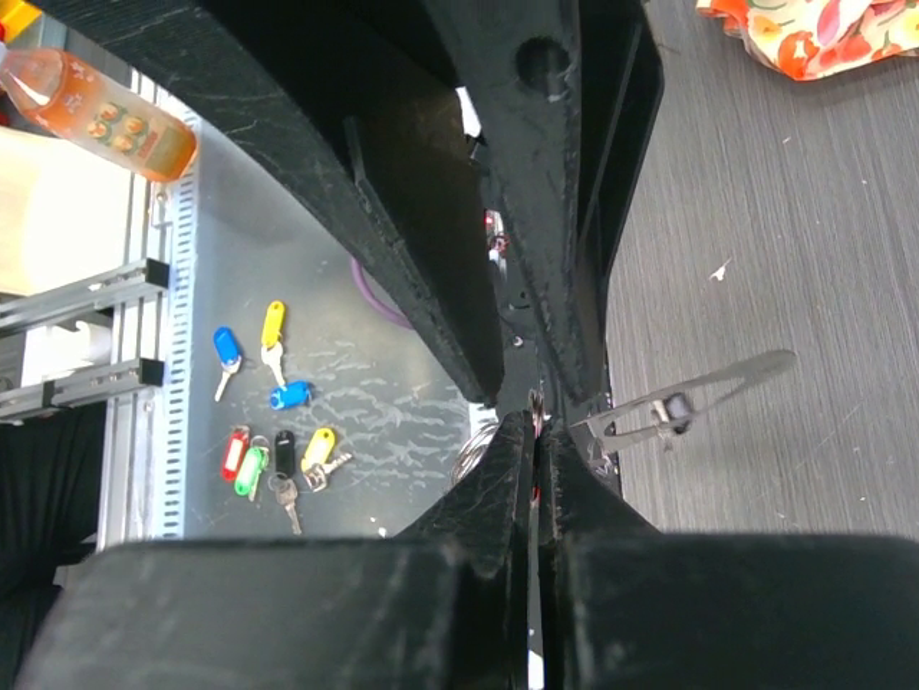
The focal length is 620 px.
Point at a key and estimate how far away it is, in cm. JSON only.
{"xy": [286, 488], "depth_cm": 59.6}
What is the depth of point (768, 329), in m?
0.478
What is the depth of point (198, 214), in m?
0.712
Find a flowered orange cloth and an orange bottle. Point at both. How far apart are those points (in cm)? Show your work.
Flowered orange cloth: at (814, 39), depth ≈ 45.8 cm
Orange bottle: at (69, 99), depth ≈ 59.9 cm
Difference in the image plane ≈ 66.6 cm
Depth difference = 59.9 − 45.8 = 14.1 cm
Straight-line distance = √(difference in the image plane² + depth difference²) = √(66.6² + 14.1²) = 68.1 cm
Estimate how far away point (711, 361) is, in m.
0.489
